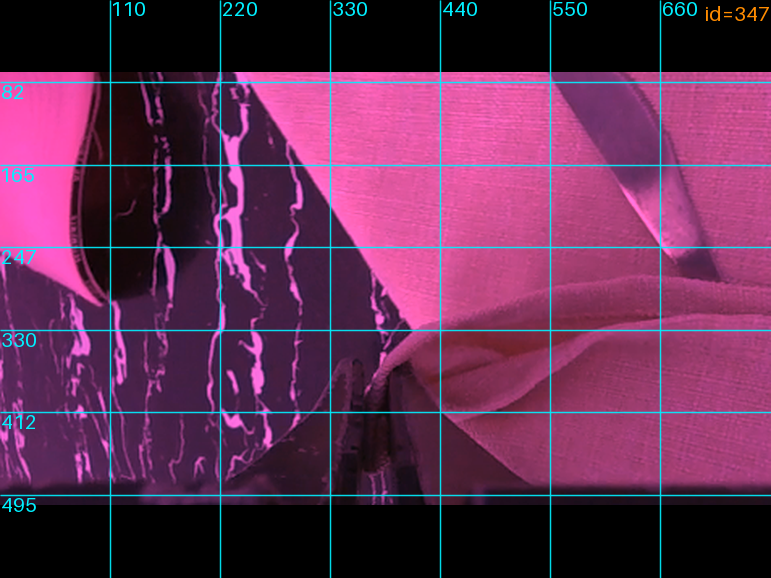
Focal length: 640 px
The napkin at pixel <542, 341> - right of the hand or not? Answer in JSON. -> {"value": true}
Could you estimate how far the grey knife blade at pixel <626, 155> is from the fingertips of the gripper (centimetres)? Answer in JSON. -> {"value_cm": 7.8}
